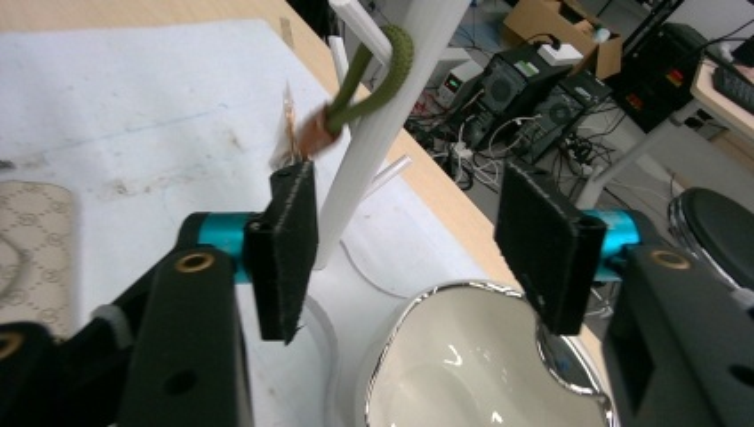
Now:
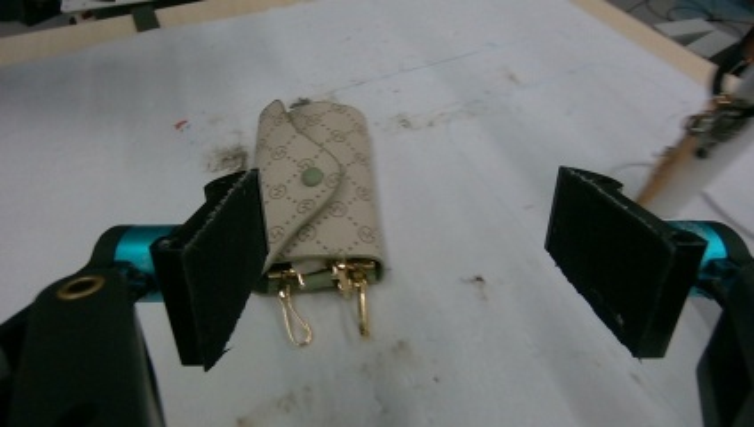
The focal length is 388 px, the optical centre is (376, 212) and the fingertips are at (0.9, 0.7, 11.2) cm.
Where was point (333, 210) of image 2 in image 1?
[11, 299]
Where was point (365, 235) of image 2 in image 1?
[47, 317]
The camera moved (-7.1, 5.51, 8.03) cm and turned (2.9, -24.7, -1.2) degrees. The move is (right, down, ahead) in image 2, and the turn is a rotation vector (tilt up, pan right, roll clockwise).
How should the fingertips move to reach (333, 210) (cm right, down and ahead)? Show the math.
In image 1: (11, 299)
Lens distortion: small
With the camera's turn undone = (11, 299) rotated by (-2.9, 24.7, 1.2) degrees = (242, 293)
Parallax in x = 242 − 333 = -91 px
Pixels from centre = 242 − 376 = -134 px
Depth = (focal length × move right − pixels from centre × move ahead) ÷ parallax = (388 × (-7.1) − (-134) × 8.03) ÷ (-91) = (-2754.8 − (-1076.02)) ÷ (-91) = -1678.78 ÷ (-91) = 18.4 cm
Right of the camera = (x − centre x) × depth ÷ focal length = (333 − 376) × 18.4 ÷ 388 = -2.0 cm
Down from the camera = (y − centre y) × depth ÷ focal length = (210 − 212) × 18.4 ÷ 388 = -0.1 cm
From the fingertips = (right, down, depth) − fingertips = (-2.0, -0.1, 18.4) − (0.9, 0.7, 11.2) = (-2.9, -0.8, 7.2) cm
If I closed now, would that point be between the fingertips? no
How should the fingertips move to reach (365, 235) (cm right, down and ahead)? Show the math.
In image 1: (47, 317)
Lens distortion: small
With the camera's turn undone = (47, 317) rotated by (-2.9, 24.7, 1.2) degrees = (264, 310)
Parallax in x = 264 − 365 = -101 px
Pixels from centre = 264 − 376 = -112 px
Depth = (focal length × move right − pixels from centre × move ahead) ÷ parallax = (388 × (-7.1) − (-112) × 8.03) ÷ (-101) = (-2754.8 − (-899.36)) ÷ (-101) = -1855.44 ÷ (-101) = 18.4 cm
Right of the camera = (x − centre x) × depth ÷ focal length = (365 − 376) × 18.4 ÷ 388 = -0.5 cm
Down from the camera = (y − centre y) × depth ÷ focal length = (235 − 212) × 18.4 ÷ 388 = 1.1 cm
From the fingertips = (right, down, depth) − fingertips = (-0.5, 1.1, 18.4) − (0.9, 0.7, 11.2) = (-1.4, 0.4, 7.2) cm
If I closed now, would that point be between the fingertips? no
